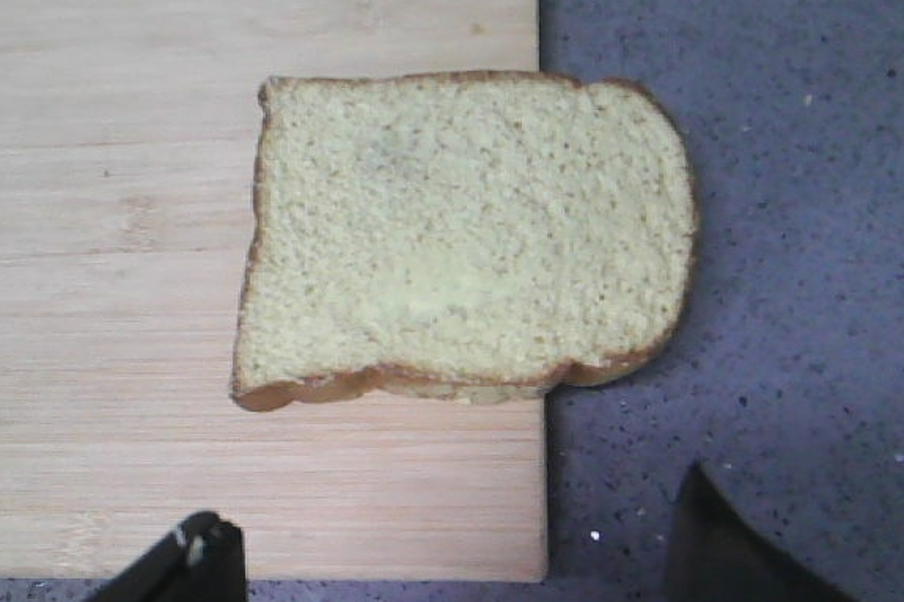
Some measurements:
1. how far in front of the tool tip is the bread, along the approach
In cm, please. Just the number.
14.2
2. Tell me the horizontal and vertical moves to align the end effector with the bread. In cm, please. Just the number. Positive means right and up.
(+0.8, +1.9)
